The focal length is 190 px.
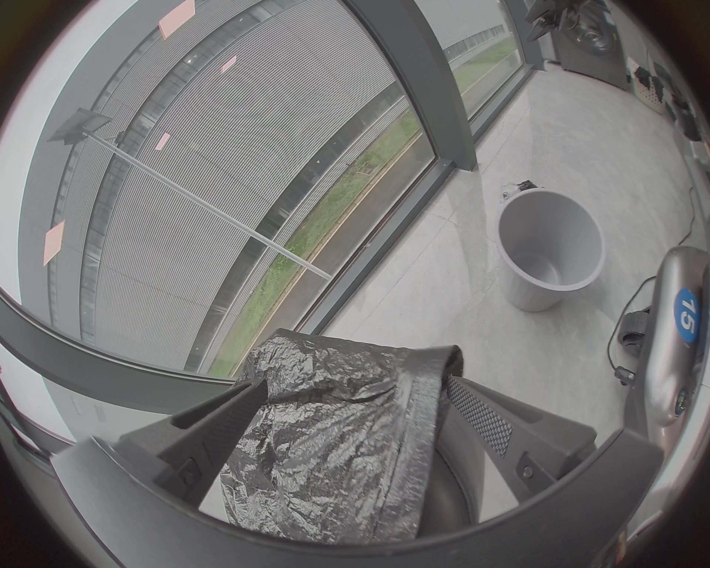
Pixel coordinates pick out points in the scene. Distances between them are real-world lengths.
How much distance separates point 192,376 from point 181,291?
1.402 feet

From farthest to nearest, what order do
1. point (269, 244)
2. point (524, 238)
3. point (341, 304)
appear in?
point (341, 304) > point (269, 244) > point (524, 238)

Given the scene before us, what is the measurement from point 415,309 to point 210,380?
908 millimetres

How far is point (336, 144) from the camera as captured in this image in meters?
0.516

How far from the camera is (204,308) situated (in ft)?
1.746

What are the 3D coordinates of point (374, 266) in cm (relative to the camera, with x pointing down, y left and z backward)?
(-7.3, -7.4, -75.1)

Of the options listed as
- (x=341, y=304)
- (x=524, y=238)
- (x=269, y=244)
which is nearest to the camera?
(x=524, y=238)

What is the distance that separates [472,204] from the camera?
600 millimetres

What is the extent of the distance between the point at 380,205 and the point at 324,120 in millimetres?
372

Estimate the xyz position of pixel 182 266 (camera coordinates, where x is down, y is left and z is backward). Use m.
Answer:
(-0.053, 0.495, -0.428)

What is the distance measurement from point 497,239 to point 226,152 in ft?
2.122

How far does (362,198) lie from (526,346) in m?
0.697

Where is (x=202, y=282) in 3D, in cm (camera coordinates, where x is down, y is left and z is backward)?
(-0.7, 46.9, -49.1)

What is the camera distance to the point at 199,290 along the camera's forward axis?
0.493 m

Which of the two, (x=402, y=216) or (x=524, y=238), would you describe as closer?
(x=524, y=238)

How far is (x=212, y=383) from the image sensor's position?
66.4 cm

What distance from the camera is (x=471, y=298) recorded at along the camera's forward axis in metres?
0.510

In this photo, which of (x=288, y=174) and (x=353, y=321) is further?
(x=353, y=321)

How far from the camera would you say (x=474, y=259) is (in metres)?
0.541

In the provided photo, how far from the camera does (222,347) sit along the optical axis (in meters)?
0.646

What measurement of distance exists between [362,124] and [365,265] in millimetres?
507

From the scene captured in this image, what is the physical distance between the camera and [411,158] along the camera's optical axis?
2.221 ft
